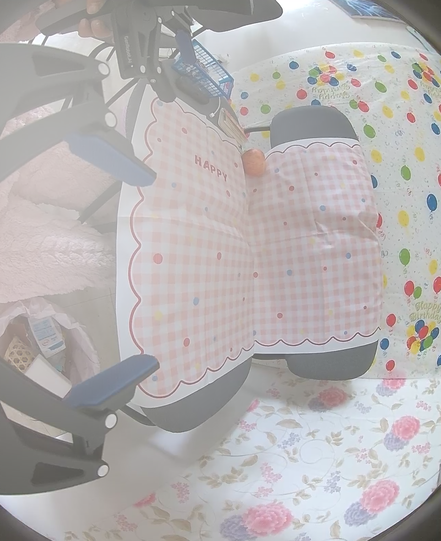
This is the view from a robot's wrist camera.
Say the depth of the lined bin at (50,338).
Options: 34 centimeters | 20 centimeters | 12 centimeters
34 centimeters
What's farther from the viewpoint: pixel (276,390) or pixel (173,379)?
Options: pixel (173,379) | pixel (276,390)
pixel (276,390)
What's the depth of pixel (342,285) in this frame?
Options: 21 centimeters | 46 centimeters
46 centimeters
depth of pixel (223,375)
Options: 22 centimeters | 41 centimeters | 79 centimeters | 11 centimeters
41 centimeters
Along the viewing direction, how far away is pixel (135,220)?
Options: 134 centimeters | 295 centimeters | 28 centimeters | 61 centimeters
28 centimeters
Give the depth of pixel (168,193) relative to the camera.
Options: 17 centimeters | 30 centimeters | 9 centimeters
30 centimeters
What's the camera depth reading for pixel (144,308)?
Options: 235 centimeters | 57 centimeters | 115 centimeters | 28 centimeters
28 centimeters
